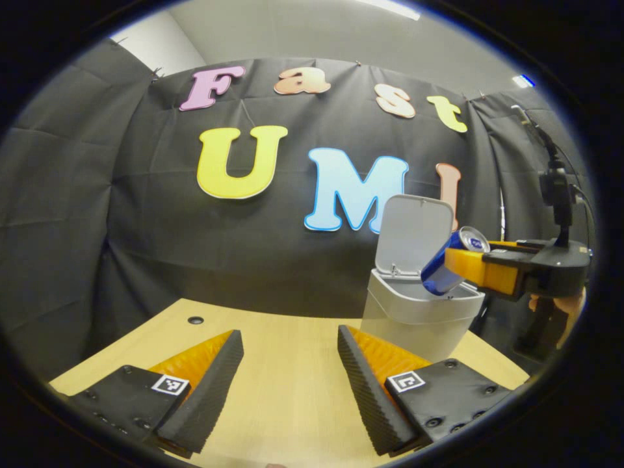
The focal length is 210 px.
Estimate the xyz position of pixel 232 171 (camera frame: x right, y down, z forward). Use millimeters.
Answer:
(-303, -281, 732)

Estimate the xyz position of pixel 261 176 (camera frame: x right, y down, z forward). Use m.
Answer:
(-0.185, -0.248, 0.740)

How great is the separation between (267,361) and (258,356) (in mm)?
32

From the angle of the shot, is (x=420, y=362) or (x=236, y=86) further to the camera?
(x=236, y=86)

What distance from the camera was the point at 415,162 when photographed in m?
0.791

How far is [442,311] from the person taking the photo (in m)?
0.288

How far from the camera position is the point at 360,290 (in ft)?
2.573

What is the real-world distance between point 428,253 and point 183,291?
3.002ft

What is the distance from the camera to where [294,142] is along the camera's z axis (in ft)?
2.455

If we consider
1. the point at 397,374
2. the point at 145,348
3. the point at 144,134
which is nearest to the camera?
the point at 397,374

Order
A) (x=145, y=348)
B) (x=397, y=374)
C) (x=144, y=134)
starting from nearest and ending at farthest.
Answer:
(x=397, y=374), (x=145, y=348), (x=144, y=134)

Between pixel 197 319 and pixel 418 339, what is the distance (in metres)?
0.685

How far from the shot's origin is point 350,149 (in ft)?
2.500

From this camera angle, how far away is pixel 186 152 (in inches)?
28.04

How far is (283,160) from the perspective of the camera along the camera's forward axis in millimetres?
745

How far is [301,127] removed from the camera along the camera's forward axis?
75.0 centimetres

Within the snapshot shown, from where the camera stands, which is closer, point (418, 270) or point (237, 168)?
point (418, 270)

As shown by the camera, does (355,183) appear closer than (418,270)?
No

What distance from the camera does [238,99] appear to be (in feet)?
2.383

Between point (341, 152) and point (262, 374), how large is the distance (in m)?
0.863

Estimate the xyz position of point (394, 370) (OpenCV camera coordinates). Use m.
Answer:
(0.044, 0.075, 0.076)

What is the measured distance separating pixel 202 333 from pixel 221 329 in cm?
7.1

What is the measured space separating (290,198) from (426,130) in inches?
31.00
